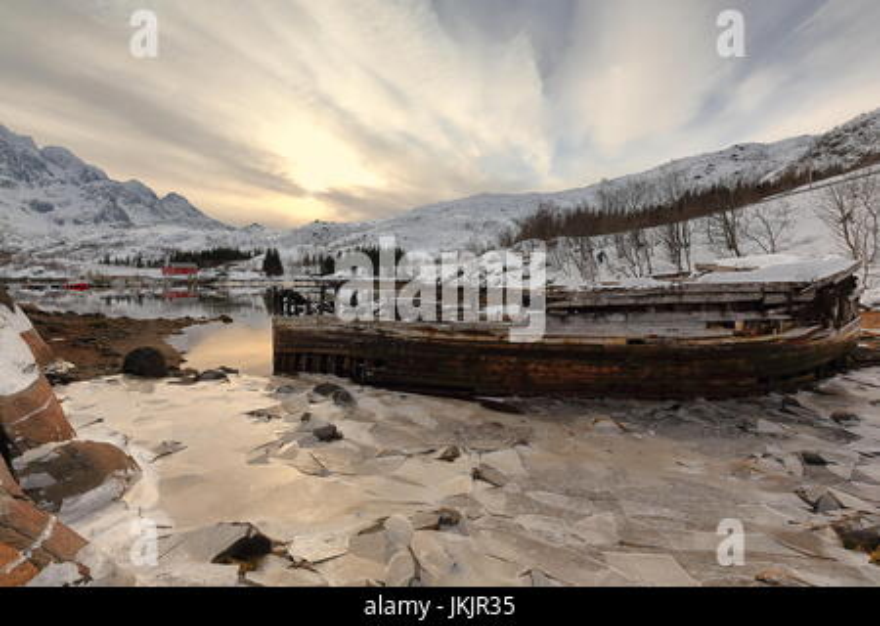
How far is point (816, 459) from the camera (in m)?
4.61
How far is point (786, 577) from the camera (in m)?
2.73
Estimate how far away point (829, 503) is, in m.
3.66
